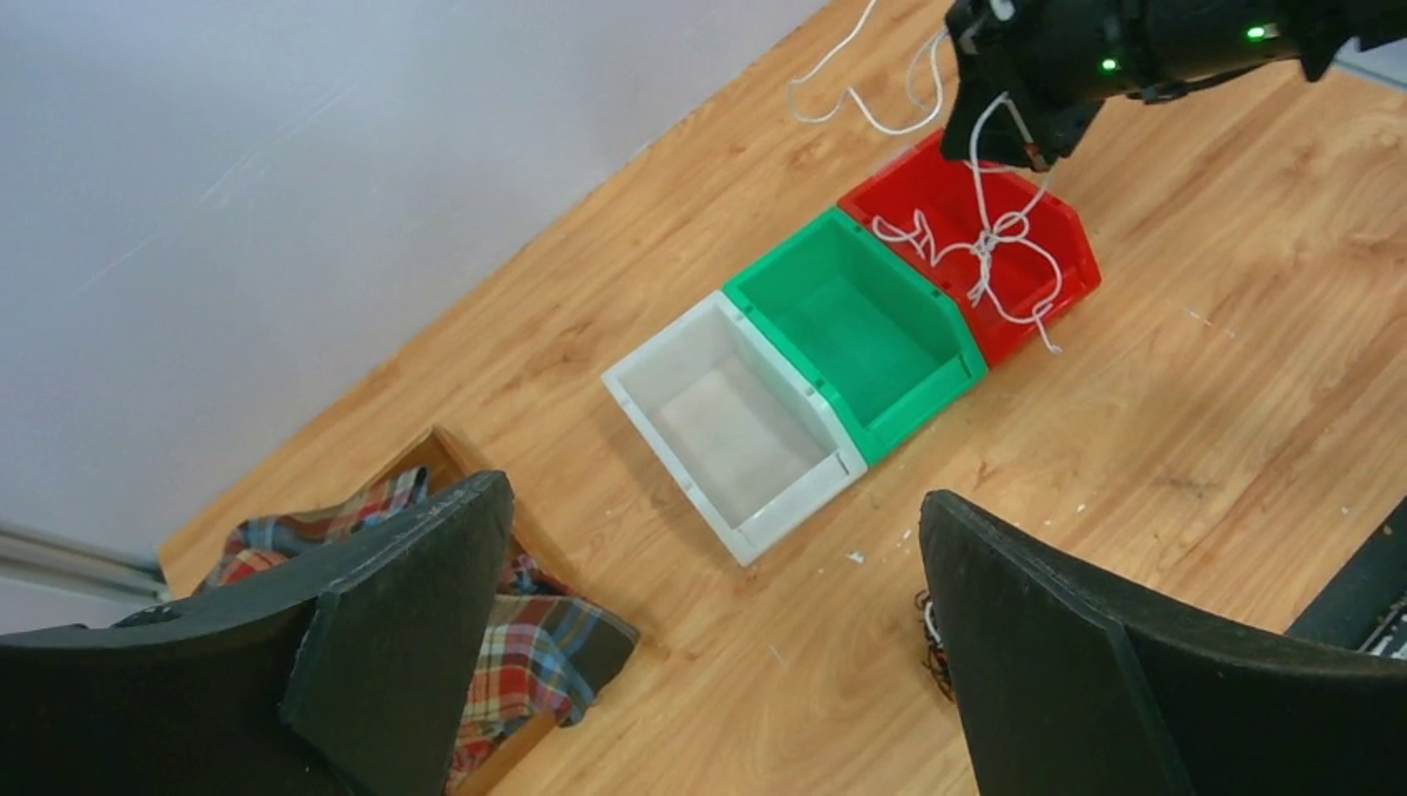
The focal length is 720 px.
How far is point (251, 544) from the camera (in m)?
0.524
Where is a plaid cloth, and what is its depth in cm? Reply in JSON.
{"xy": [559, 645], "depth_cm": 45.2}
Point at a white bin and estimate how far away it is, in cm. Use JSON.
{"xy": [745, 435], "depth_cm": 60.5}
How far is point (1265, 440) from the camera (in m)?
0.511
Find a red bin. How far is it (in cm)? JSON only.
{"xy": [925, 181], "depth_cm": 62.5}
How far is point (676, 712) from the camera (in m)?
0.521
